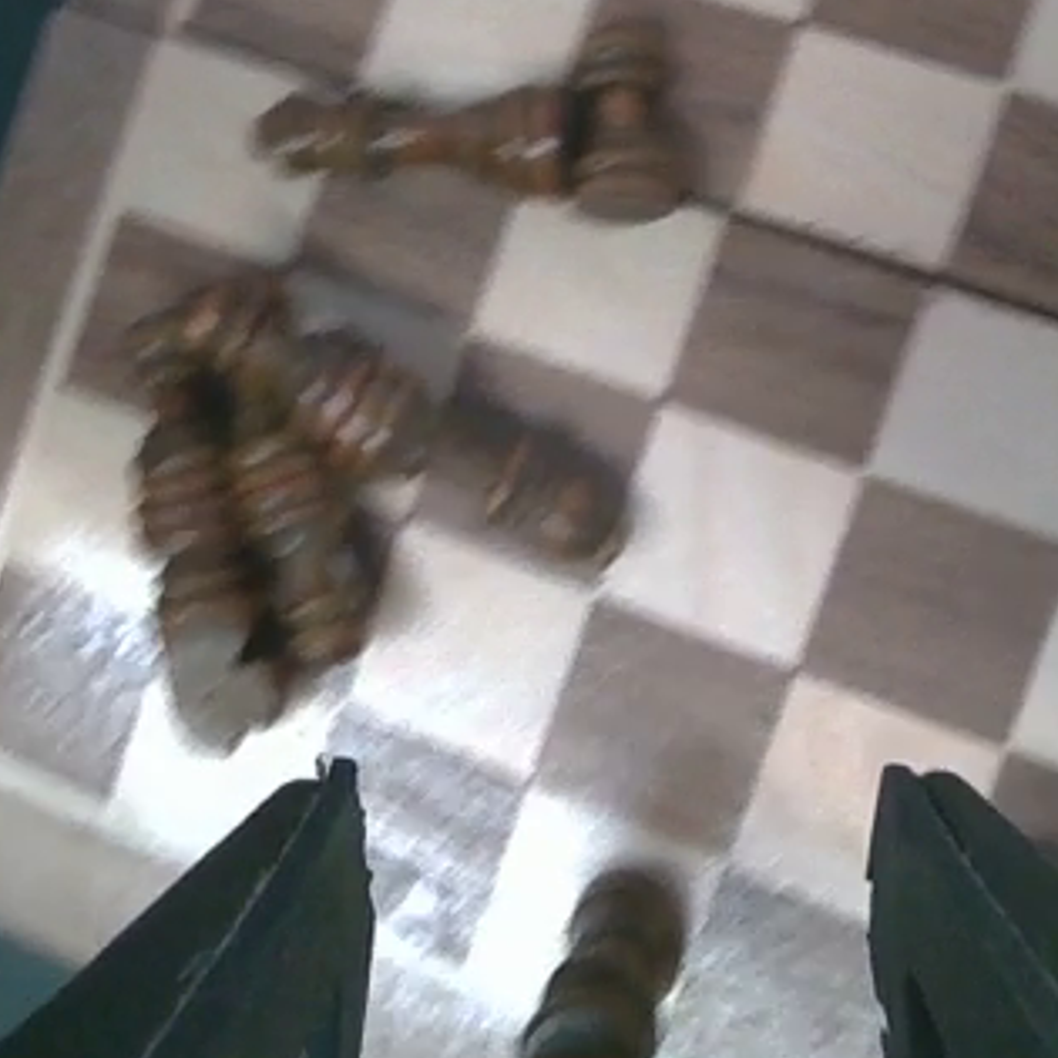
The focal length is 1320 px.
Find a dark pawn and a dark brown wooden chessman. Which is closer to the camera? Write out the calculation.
Dark pawn: pixel (589, 1039), depth ~ 14.6 cm
Dark brown wooden chessman: pixel (589, 139), depth ~ 18.2 cm
Depths: 14.6 < 18.2
Closer: dark pawn
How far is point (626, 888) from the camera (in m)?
0.19
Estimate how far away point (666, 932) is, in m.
0.18
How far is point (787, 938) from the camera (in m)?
0.19
